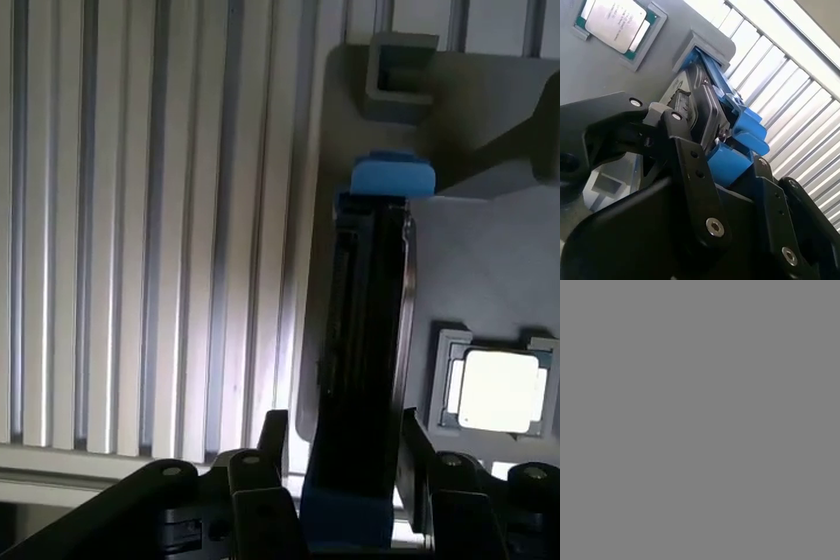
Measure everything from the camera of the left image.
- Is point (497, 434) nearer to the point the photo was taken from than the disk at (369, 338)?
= No.
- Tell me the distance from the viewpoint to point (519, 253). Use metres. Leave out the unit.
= 0.277
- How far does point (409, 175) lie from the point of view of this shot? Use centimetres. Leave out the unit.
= 11.3
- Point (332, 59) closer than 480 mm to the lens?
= Yes.
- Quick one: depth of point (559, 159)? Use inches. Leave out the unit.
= 4.6
